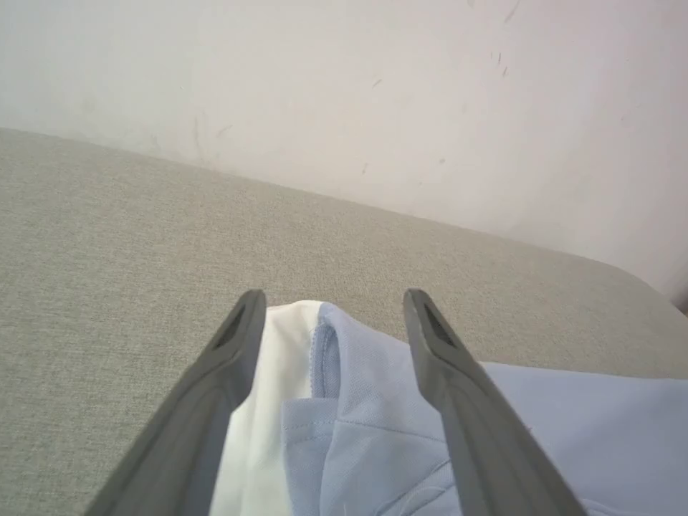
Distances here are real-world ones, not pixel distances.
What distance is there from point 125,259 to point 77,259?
2.8 centimetres

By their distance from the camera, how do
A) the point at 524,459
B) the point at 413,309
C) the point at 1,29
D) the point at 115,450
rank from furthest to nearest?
the point at 1,29, the point at 115,450, the point at 413,309, the point at 524,459

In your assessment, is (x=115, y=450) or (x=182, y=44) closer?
(x=115, y=450)

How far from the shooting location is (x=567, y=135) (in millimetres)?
585

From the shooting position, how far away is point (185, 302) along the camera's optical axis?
0.235 m

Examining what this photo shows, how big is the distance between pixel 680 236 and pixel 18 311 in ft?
3.670

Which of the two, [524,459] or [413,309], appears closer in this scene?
[524,459]

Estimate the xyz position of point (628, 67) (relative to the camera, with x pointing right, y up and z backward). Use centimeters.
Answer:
(43.5, 29.1, -51.1)

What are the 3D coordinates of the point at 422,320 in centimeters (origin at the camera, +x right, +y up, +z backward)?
(1.9, -1.5, -8.7)

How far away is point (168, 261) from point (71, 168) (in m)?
0.169

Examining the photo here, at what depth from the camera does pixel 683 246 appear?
0.801 m

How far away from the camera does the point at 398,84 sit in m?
0.507

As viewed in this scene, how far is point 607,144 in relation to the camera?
1.975 ft

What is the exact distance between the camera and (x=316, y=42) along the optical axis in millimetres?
462

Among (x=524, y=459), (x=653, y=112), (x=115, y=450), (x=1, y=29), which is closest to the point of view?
(x=524, y=459)

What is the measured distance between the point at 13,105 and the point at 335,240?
0.527 metres

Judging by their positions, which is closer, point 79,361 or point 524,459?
point 524,459

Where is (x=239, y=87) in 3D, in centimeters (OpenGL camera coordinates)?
(-14.8, 24.2, -49.4)

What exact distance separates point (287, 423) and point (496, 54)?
54.1cm

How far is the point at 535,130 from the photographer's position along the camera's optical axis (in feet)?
1.885

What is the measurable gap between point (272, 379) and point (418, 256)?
0.212m

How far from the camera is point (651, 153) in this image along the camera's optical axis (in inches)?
24.46

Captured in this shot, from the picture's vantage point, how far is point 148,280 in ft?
0.791
